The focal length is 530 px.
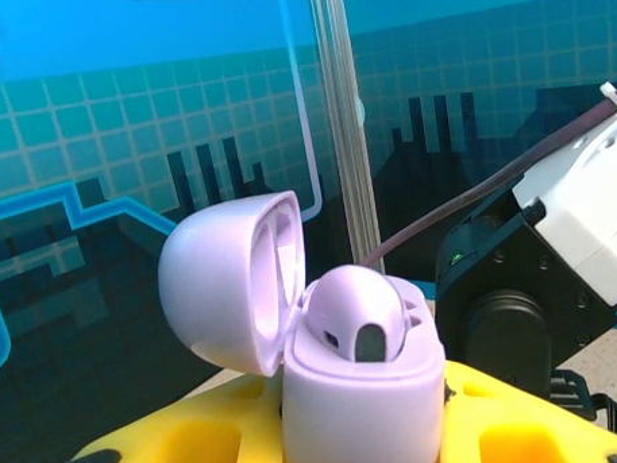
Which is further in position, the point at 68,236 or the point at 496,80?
the point at 496,80

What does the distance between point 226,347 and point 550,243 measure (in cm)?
17.0

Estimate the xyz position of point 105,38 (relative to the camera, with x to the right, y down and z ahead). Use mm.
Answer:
(-221, -212, 583)

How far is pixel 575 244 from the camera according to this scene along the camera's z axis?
19.7 centimetres

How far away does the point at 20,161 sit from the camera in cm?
53.2

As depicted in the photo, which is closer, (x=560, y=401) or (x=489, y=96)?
(x=560, y=401)

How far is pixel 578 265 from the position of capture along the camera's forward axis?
199mm

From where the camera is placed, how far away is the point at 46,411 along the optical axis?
564mm

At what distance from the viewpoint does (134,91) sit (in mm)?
612

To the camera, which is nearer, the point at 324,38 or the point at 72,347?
the point at 72,347

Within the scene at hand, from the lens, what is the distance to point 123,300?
2.029 ft

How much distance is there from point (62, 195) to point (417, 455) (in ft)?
1.88

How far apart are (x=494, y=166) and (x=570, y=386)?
0.54 m

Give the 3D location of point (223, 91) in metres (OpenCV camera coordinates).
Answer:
(-0.112, -0.187, 0.701)

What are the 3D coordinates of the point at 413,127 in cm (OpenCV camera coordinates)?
(16.2, -16.0, 79.2)

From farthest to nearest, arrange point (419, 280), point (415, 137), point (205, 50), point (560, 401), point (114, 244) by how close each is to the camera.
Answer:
point (419, 280) > point (415, 137) > point (205, 50) > point (114, 244) > point (560, 401)

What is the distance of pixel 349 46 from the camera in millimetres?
812

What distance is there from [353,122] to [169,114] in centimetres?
31.1

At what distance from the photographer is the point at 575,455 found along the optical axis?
0.06m

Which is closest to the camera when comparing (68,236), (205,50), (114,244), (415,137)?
(68,236)

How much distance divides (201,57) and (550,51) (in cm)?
44.1

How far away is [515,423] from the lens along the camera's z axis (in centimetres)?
6.9

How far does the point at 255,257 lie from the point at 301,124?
0.76 m
